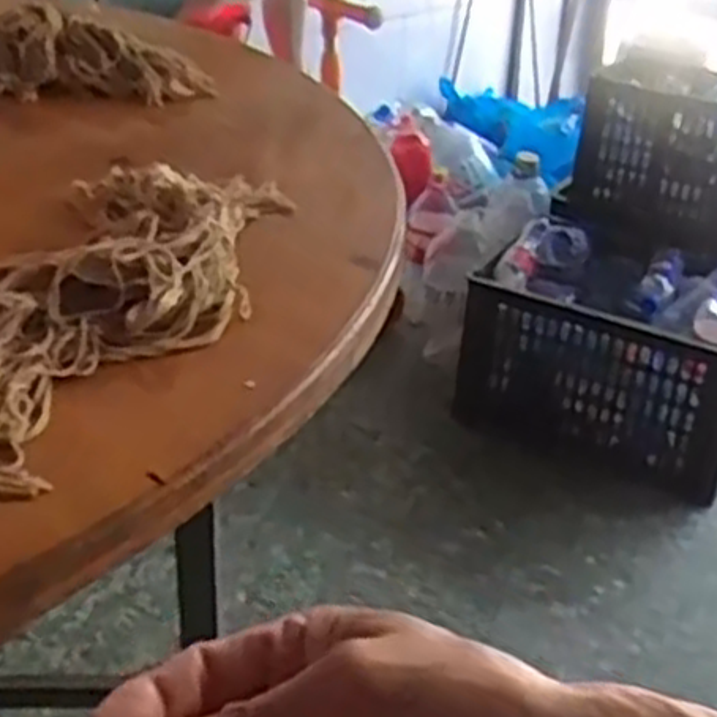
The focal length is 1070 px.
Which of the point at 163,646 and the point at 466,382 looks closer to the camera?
the point at 163,646

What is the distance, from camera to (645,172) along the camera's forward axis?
195.3 centimetres

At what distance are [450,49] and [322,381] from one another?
2248 millimetres

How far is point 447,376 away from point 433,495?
27.9cm

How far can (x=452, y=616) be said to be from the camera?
1519 mm

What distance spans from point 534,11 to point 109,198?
2.172m

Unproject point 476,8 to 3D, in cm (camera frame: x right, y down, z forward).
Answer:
(29.8, -88.6, 267.0)

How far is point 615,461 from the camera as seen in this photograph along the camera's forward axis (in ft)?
5.990

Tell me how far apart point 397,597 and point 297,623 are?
1267 millimetres

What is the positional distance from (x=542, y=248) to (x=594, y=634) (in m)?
0.687

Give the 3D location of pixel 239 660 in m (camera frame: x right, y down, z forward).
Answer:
(-0.038, 0.097, 0.351)

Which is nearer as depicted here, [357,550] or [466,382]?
[357,550]

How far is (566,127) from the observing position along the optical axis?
2.387m

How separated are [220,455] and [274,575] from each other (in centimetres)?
106.9

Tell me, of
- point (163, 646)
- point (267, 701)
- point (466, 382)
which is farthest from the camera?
point (466, 382)

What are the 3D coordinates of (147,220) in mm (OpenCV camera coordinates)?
(-135, -89, 690)

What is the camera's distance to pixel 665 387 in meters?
1.717

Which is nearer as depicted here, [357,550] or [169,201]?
[169,201]

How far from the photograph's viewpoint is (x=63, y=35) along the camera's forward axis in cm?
100.6

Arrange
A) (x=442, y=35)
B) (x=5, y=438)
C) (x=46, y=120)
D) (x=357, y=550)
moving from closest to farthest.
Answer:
1. (x=5, y=438)
2. (x=46, y=120)
3. (x=357, y=550)
4. (x=442, y=35)

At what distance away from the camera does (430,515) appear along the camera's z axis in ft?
5.545

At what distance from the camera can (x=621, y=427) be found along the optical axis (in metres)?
1.794

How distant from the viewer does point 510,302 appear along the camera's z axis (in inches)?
69.52
